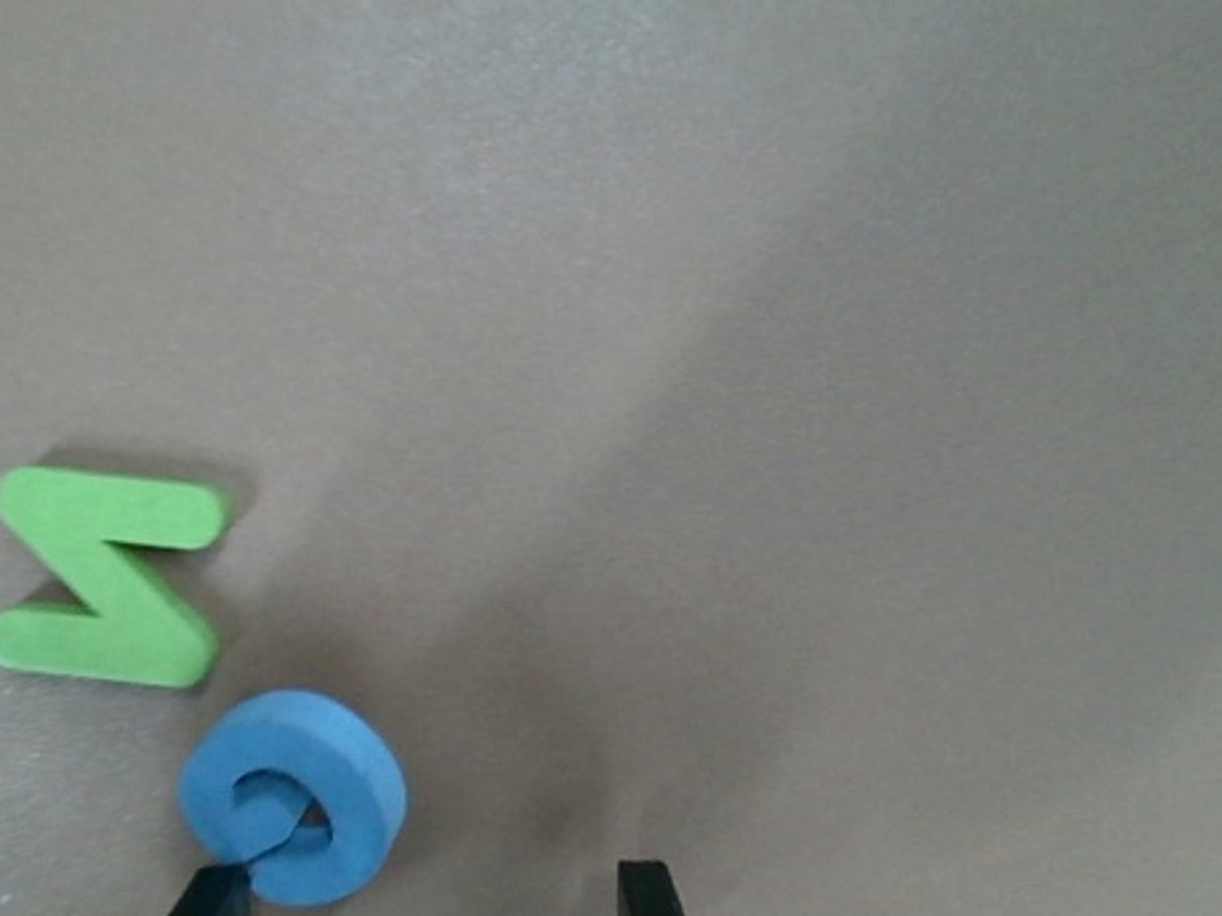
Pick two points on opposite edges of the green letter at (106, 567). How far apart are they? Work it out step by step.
Physical span: about 3.0 cm
Opposite edges: (95, 678), (116, 475)
Span in the image = sqrt((116 - 95)^2 + (678 - 475)^2) = 204 px
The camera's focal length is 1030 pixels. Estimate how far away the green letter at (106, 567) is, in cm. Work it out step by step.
Distance from the camera = focal length * physical span / span in the image = 1030 * 3.0 / 204 = 15.1 cm
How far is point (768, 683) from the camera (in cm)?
16.1
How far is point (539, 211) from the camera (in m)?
0.151
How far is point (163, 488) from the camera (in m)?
0.145
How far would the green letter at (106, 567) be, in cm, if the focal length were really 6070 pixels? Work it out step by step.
Distance from the camera = focal length * physical span / span in the image = 6070 * 3.0 / 204 = 89.3 cm
